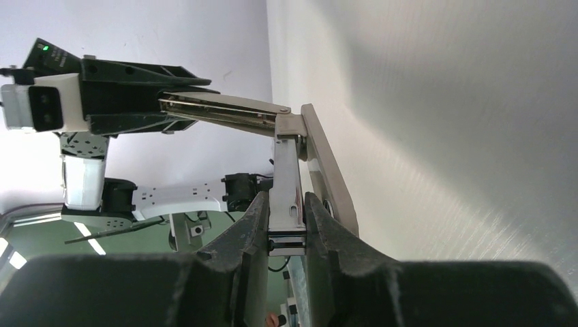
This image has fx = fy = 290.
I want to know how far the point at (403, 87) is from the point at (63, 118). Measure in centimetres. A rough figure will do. Around 31cm, point to point.
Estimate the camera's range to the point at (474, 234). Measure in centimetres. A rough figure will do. Approximately 12cm.
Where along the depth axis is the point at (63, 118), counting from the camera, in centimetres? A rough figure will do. The point at (63, 118) sits about 28cm away.
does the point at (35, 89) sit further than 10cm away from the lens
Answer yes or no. Yes
